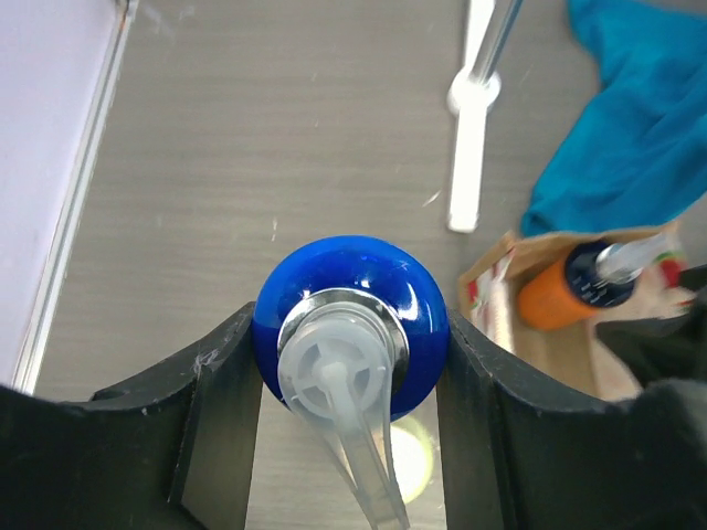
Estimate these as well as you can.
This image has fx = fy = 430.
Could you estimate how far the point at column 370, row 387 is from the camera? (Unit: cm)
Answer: 9.6 cm.
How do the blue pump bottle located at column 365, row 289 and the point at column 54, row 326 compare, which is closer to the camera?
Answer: The blue pump bottle located at column 365, row 289.
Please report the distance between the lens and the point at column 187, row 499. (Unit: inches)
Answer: 3.0 in.
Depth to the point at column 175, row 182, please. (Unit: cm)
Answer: 53.5 cm.
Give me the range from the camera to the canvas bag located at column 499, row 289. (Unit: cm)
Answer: 33.3 cm.
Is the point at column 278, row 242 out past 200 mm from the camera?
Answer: Yes.
